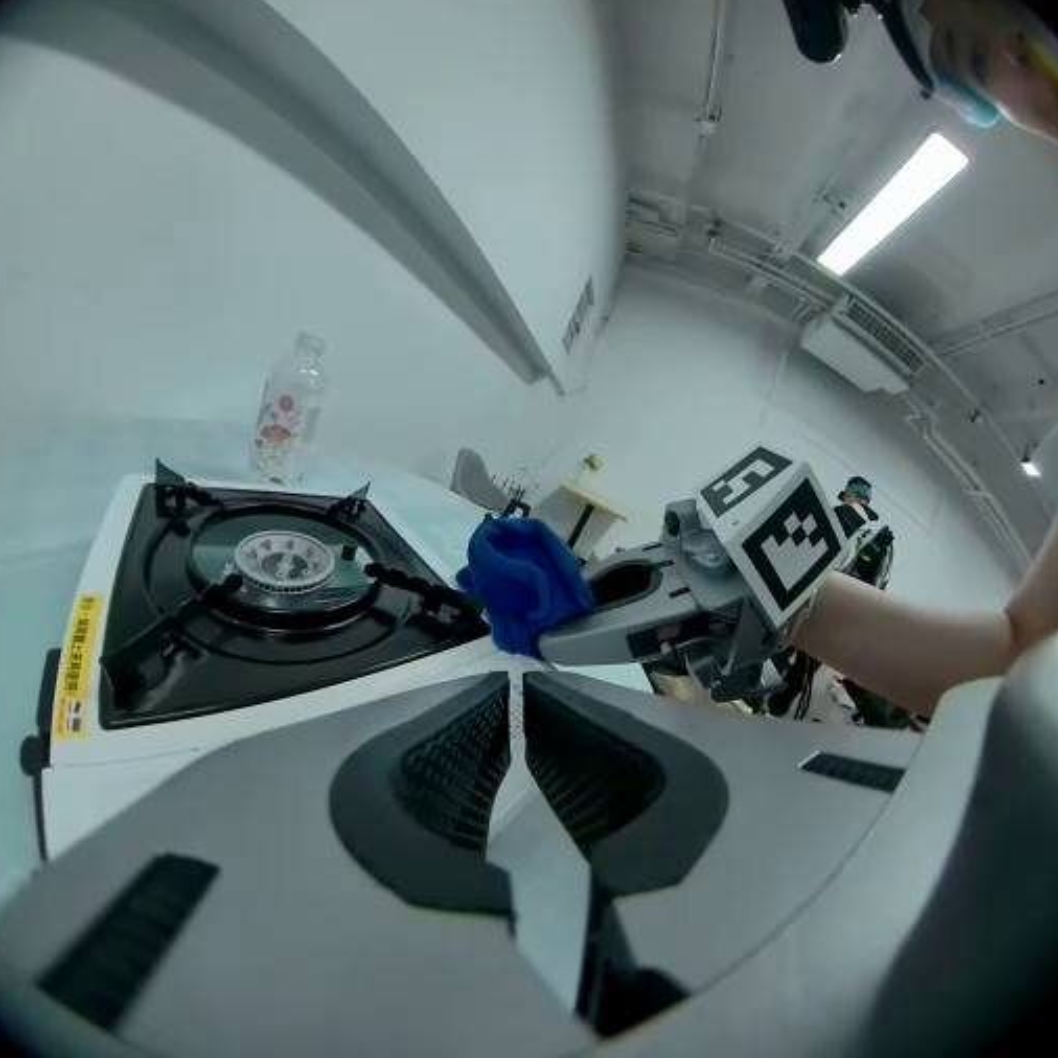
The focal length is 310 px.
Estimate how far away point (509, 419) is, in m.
2.188
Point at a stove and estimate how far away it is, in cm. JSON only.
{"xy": [258, 594], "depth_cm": 14.8}
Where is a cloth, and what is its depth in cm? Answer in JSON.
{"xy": [525, 580], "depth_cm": 18.4}
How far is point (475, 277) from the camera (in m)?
1.047
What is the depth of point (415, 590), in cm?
19.8
